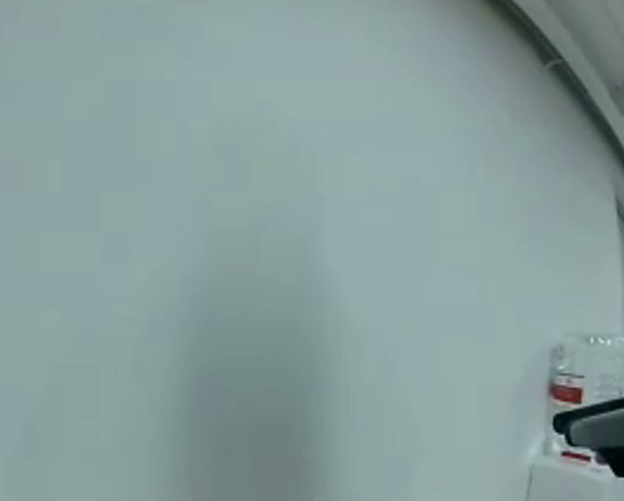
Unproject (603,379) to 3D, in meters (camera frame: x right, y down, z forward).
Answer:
(1.050, 0.388, 1.025)

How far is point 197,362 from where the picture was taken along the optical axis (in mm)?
543

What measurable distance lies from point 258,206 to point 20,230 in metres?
0.403

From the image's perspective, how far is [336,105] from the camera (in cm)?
85.7

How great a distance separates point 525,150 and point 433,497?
53.87 inches

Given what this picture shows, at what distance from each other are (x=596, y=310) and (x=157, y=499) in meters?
2.150

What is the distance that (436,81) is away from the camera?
113.1cm

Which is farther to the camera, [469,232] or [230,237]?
[469,232]

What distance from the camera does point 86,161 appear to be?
53.2 cm

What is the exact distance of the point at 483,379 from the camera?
3.106 ft

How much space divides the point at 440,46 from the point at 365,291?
3.245 ft

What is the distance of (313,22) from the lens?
2.928 ft

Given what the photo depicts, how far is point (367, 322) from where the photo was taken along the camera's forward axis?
0.753 meters

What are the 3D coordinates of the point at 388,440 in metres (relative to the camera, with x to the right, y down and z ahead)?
(0.180, 0.417, 0.712)

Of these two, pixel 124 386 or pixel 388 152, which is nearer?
pixel 124 386

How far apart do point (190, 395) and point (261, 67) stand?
680 millimetres

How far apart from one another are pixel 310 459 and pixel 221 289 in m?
0.368

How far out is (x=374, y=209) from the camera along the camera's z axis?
2.759 feet

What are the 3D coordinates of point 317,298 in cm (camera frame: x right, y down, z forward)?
(1.2, 9.4, 70.0)

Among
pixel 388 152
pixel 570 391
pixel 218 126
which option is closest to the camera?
pixel 218 126

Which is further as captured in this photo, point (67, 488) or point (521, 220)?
point (521, 220)

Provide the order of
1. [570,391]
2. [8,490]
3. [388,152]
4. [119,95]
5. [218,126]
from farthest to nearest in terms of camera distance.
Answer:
[570,391] → [388,152] → [218,126] → [119,95] → [8,490]

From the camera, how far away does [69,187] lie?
0.508 meters
